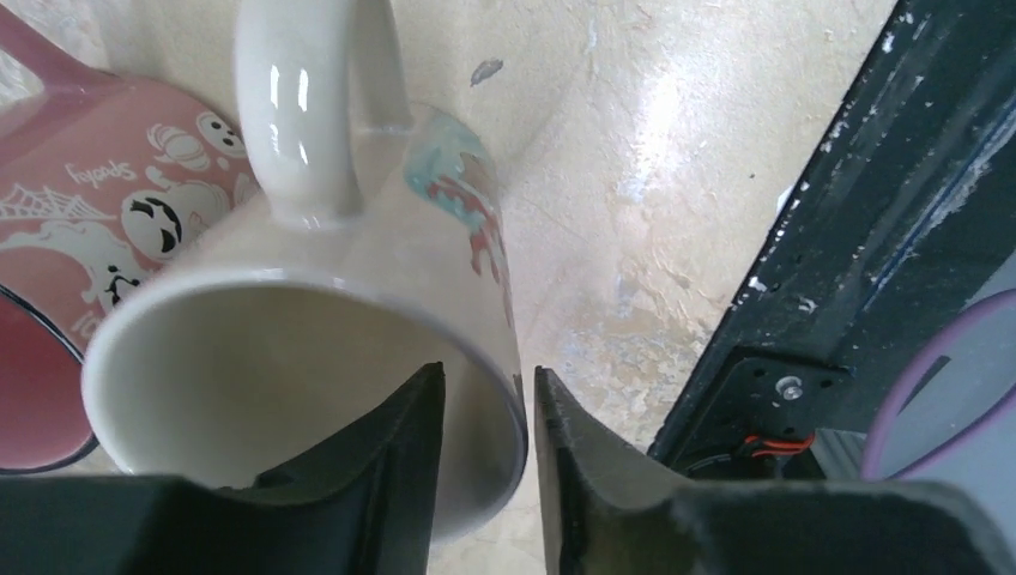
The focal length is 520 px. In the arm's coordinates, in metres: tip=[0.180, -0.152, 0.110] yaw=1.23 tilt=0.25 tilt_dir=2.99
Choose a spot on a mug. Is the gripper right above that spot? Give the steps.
Mug: at (337, 288)
Going straight down, the gripper lands at: (488, 376)
Error right in the image ≈ -0.024 m
Error up in the image ≈ 0.051 m
Image right, in the arm's axes = (cos(yaw), sin(yaw)) = (cos(1.23), sin(1.23)) = (0.334, 0.942)
Image up, in the arm's axes = (-sin(yaw), cos(yaw)) = (-0.942, 0.334)
Move = error right × image right + error up × image up = -0.024 × (0.334, 0.942) + 0.051 × (-0.942, 0.334) = (-0.056, -0.006) m
Target = tip + move = (0.180, -0.152) + (-0.056, -0.006) = (0.124, -0.158) m
Length of the move = √((-0.056)² + (-0.006)²) = 0.056 m
Lined up (within 0.02 m)? 0.056 ≥ 0.02, so no
